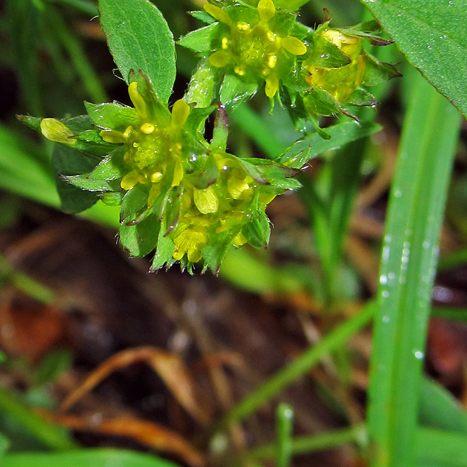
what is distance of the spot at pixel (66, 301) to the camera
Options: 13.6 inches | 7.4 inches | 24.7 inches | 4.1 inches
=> 4.1 inches
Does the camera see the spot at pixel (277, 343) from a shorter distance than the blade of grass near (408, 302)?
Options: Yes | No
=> No
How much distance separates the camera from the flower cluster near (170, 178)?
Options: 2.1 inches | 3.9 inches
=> 2.1 inches
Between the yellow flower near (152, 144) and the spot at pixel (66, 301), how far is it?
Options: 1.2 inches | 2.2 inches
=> 2.2 inches
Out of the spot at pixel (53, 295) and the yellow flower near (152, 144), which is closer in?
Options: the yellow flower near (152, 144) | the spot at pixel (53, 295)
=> the yellow flower near (152, 144)
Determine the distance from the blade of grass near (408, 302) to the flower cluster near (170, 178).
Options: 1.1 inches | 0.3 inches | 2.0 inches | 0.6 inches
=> 1.1 inches
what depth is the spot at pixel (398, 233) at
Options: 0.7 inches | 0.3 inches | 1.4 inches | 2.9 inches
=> 2.9 inches
